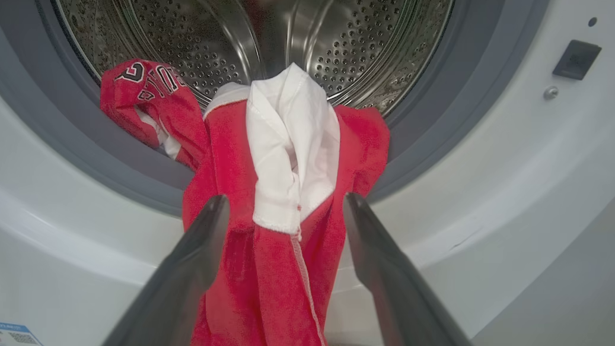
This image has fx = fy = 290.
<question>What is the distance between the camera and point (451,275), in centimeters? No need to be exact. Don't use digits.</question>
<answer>Twenty-seven centimetres.</answer>
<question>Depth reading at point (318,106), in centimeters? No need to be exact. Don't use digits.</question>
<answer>Twenty-one centimetres.</answer>
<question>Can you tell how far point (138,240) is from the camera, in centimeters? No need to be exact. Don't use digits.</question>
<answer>Twenty-four centimetres.</answer>
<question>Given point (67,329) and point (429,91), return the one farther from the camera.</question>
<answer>Point (67,329).</answer>
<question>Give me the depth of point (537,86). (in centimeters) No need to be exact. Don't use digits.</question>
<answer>Eighteen centimetres.</answer>
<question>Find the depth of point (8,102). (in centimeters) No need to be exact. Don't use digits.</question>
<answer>Fifteen centimetres.</answer>
